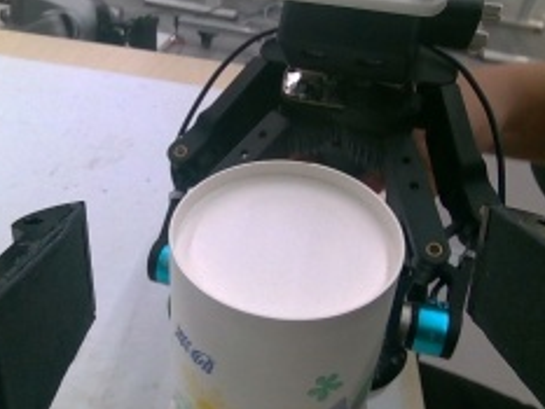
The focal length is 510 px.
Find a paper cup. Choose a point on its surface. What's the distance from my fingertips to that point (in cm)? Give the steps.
Where the fingertips would meet: at (279, 259), depth ≈ 11.4 cm
Paper cup: at (286, 232), depth ≈ 12.2 cm
Ahead = object depth − fingertip depth = 12.2 − 11.4 = 0.8 cm
Right of the fingertips ≈ 0.2 cm
Down from the fingertips ≈ -0.6 cm
Total distance = √(ahead² + right² + down²) = √(0.8² + 0.2² + (-0.6)²) = 1.0 cm
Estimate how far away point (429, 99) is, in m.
0.182
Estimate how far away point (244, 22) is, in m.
2.489
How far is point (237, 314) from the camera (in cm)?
10.6
